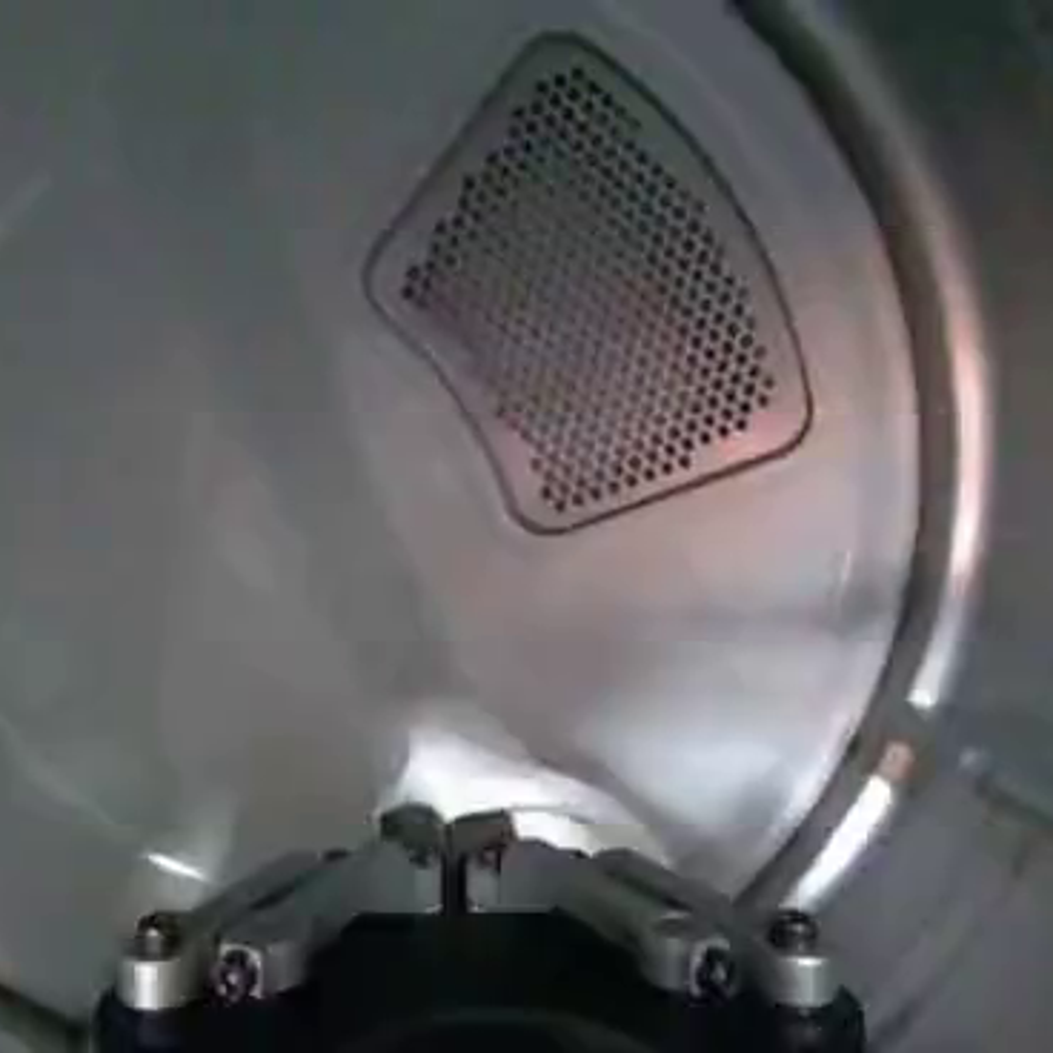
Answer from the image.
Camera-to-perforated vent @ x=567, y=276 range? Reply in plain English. Measured from the camera, the perforated vent @ x=567, y=276 is 43.6 cm away.
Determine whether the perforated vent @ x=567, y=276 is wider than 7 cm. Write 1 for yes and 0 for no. 1
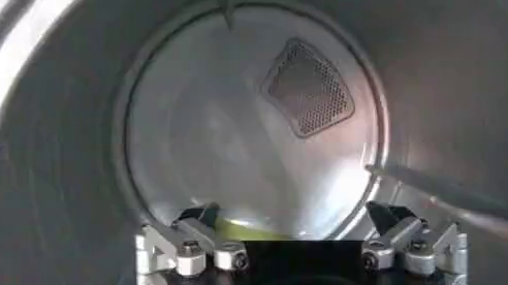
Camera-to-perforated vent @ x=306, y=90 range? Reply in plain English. Measured from the camera, the perforated vent @ x=306, y=90 is 81.5 cm away.
